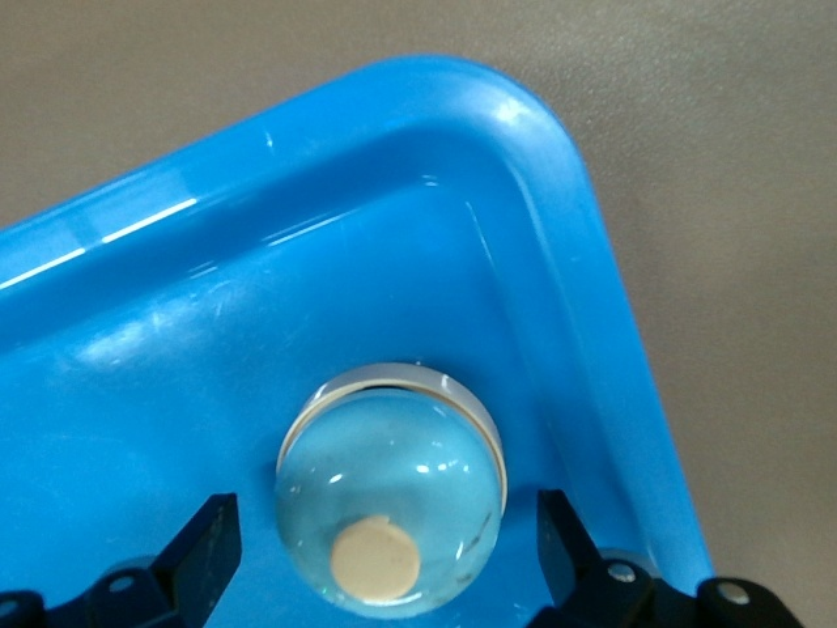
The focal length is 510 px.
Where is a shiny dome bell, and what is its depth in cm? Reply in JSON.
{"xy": [389, 505], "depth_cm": 11.2}
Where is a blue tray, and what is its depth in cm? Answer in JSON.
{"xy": [392, 249], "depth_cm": 13.8}
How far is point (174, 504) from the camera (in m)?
0.159
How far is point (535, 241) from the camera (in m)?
0.109
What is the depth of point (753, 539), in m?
0.154
